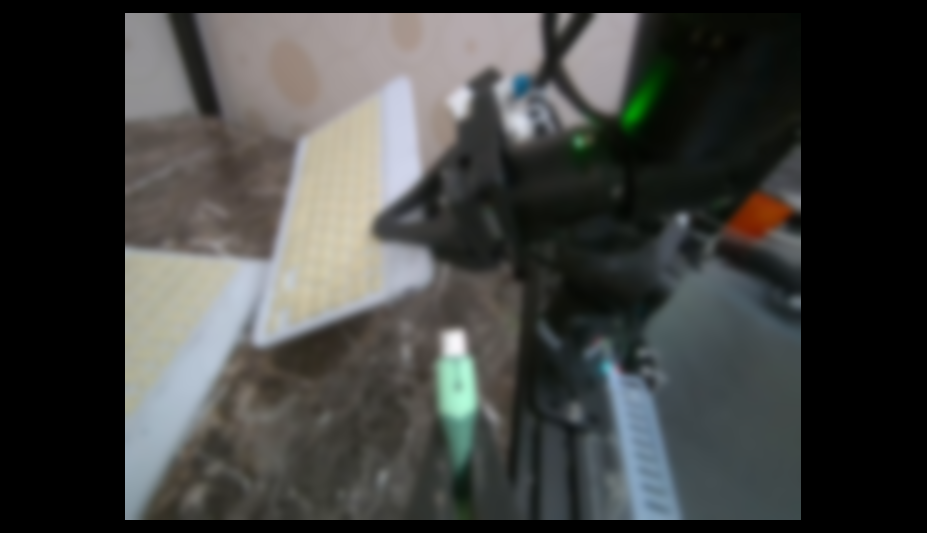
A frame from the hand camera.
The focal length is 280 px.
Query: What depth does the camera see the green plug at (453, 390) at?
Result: 78 mm.
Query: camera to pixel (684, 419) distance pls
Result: 278 mm.
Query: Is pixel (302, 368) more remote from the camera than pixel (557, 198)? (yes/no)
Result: Yes.
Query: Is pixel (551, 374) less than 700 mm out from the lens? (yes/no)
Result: Yes.
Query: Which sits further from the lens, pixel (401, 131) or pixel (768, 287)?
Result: Pixel (768, 287).
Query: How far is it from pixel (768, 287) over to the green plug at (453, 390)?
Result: 682 mm.
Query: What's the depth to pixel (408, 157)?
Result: 237 mm.
